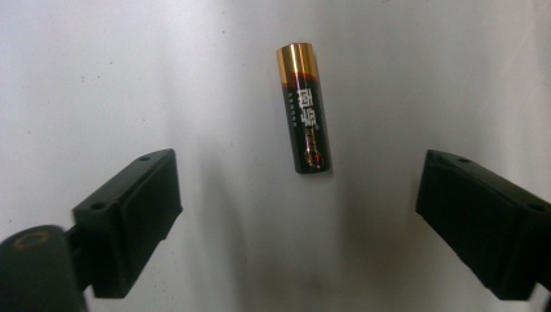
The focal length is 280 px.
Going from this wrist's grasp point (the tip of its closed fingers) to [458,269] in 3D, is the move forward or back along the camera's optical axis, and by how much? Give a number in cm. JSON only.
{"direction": "forward", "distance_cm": 1.9}

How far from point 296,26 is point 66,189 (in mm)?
116

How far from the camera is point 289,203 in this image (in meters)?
0.122

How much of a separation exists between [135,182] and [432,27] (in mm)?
129

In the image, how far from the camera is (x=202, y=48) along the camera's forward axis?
4.49 inches

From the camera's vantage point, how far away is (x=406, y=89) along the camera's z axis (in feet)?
0.399

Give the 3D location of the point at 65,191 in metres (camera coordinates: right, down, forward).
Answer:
(-0.086, 0.015, 0.115)

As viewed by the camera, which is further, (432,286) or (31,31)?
(432,286)

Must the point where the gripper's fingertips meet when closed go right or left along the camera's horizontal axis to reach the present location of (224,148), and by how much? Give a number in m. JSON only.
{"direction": "left", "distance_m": 0.030}

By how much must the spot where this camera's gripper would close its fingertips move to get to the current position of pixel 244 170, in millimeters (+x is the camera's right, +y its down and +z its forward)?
(-22, 0, 7)

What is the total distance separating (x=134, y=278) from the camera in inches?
2.62

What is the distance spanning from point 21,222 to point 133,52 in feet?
0.275

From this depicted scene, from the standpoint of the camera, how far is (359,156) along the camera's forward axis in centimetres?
12.3

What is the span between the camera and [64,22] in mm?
110

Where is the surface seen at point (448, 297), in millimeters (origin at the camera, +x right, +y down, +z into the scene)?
(82, 67, 132)

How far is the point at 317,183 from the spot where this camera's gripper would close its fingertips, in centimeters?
1.5

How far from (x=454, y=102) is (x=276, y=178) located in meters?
0.085

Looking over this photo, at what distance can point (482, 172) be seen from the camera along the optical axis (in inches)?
3.02

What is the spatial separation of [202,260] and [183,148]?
4.9 cm

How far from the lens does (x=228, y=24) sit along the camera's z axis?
0.114 m

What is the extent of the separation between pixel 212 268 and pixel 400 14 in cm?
13.5

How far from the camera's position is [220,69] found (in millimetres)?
115

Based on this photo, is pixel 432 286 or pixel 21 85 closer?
pixel 21 85

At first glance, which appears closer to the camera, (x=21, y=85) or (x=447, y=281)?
(x=21, y=85)

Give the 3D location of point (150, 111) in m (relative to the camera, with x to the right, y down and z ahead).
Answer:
(-0.051, -0.018, 0.115)
